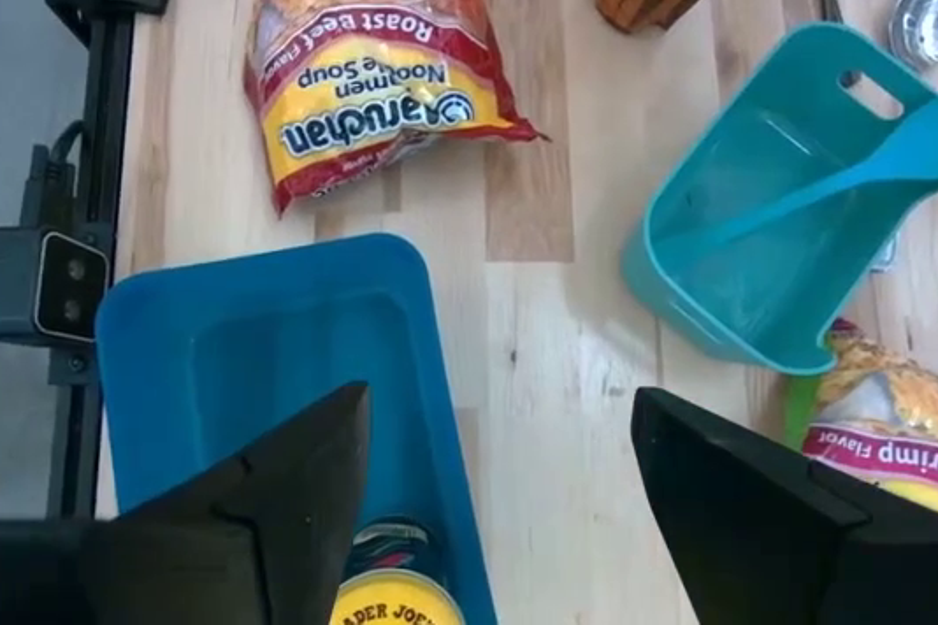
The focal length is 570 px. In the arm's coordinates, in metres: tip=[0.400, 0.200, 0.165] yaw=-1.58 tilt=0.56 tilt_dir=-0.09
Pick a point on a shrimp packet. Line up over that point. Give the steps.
Shrimp packet: at (898, 423)
Where the gripper would land: (455, 418)
Offset right in the image ≈ 0.194 m
Offset up in the image ≈ -0.002 m
Image right, in the arm's axes = (cos(yaw), sin(yaw)) = (cos(-1.58), sin(-1.58)) = (-0.009, -1.000)
Image up, in the arm's axes = (-sin(yaw), cos(yaw)) = (1.000, -0.009)
Move = offset right × image right + offset up × image up = 0.194 × (-0.009, -1.000) + (-0.002) × (1.000, -0.009) = (-0.004, -0.194) m
Target = tip + move = (0.400, 0.200) + (-0.004, -0.194) = (0.396, 0.006) m
Distance to move = √((-0.004)² + (-0.194)²) = 0.194 m
Lined up already (within 0.02 m)? 0.194 ≥ 0.02, so no
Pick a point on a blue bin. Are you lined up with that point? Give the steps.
Blue bin: at (269, 352)
Where the gripper would land: (455, 418)
Offset right in the image ≈ -0.091 m
Offset up in the image ≈ 0.031 m
Image right, in the arm's axes = (cos(yaw), sin(yaw)) = (cos(-1.58), sin(-1.58)) = (-0.009, -1.000)
Image up, in the arm's axes = (-sin(yaw), cos(yaw)) = (1.000, -0.009)
Move = offset right × image right + offset up × image up = -0.091 × (-0.009, -1.000) + 0.031 × (1.000, -0.009) = (0.032, 0.091) m
Target = tip + move = (0.400, 0.200) + (0.032, 0.091) = (0.432, 0.291) m
Distance to move = √(0.032² + 0.091²) = 0.096 m
Lined up (within 0.02 m)? 0.096 ≥ 0.02, so no
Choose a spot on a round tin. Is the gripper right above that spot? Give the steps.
Round tin: at (390, 589)
Where the gripper would land: (455, 418)
Offset right in the image ≈ -0.026 m
Offset up in the image ≈ -0.051 m
Image right, in the arm's axes = (cos(yaw), sin(yaw)) = (cos(-1.58), sin(-1.58)) = (-0.009, -1.000)
Image up, in the arm's axes = (-sin(yaw), cos(yaw)) = (1.000, -0.009)
Move = offset right × image right + offset up × image up = -0.026 × (-0.009, -1.000) + (-0.051) × (1.000, -0.009) = (-0.051, 0.026) m
Target = tip + move = (0.400, 0.200) + (-0.051, 0.026) = (0.349, 0.226) m
Distance to move = √((-0.051)² + 0.026²) = 0.057 m
Lined up (within 0.02 m)? 0.057 ≥ 0.02, so no
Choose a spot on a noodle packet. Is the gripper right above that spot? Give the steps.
Noodle packet: at (373, 90)
Where the gripper would land: (455, 418)
Offset right in the image ≈ -0.040 m
Offset up in the image ≈ 0.140 m
Image right, in the arm's axes = (cos(yaw), sin(yaw)) = (cos(-1.58), sin(-1.58)) = (-0.009, -1.000)
Image up, in the arm's axes = (-sin(yaw), cos(yaw)) = (1.000, -0.009)
Move = offset right × image right + offset up × image up = -0.040 × (-0.009, -1.000) + 0.140 × (1.000, -0.009) = (0.140, 0.039) m
Target = tip + move = (0.400, 0.200) + (0.140, 0.039) = (0.540, 0.239) m
Distance to move = √(0.140² + 0.039²) = 0.145 m
Lined up (within 0.02 m)? 0.145 ≥ 0.02, so no
